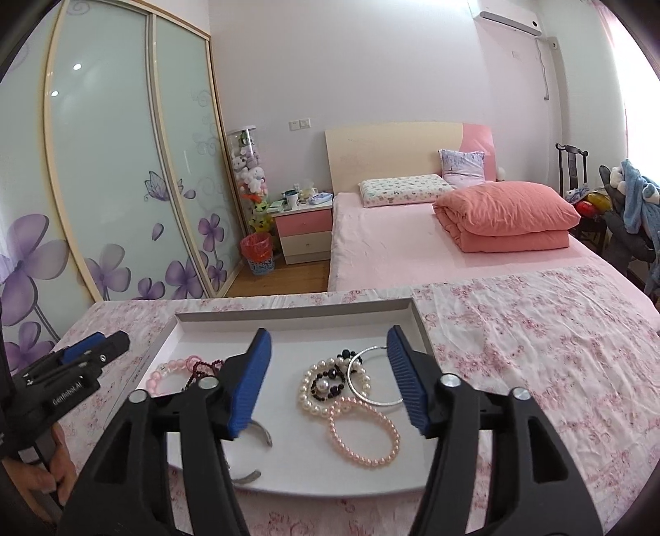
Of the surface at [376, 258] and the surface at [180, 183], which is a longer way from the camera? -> the surface at [180, 183]
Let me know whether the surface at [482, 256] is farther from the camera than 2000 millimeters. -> no
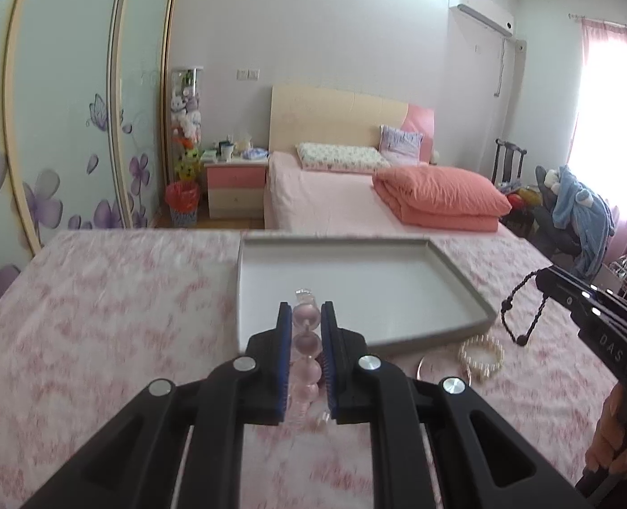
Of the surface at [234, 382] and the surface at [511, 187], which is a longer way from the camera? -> the surface at [511, 187]
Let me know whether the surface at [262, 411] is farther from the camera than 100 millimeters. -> no
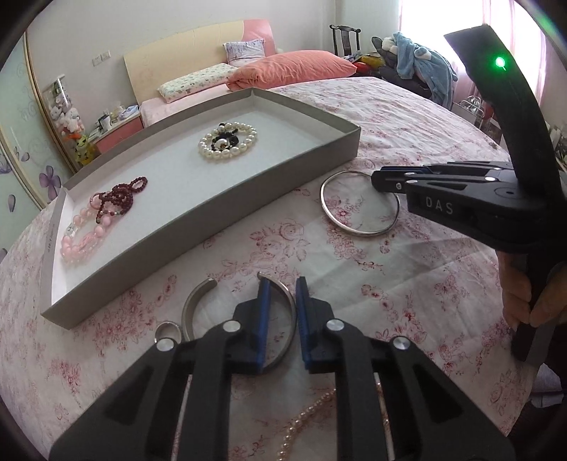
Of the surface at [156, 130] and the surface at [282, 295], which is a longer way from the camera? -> the surface at [156, 130]
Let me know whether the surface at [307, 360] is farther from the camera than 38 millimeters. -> yes
